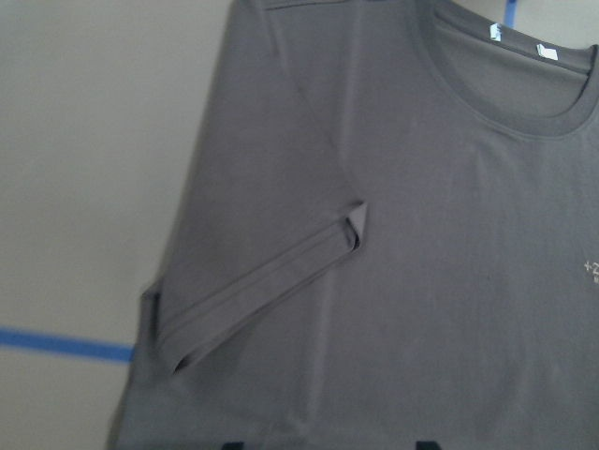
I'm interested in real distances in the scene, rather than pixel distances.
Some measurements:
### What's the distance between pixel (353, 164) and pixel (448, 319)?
Approximately 13.0cm

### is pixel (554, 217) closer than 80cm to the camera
Yes

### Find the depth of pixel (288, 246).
Approximately 28.9cm

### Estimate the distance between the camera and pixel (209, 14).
Approximately 30.9cm

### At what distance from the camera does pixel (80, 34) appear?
Approximately 28.1cm

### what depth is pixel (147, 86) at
Approximately 28.6cm

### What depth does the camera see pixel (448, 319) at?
Approximately 31.0cm

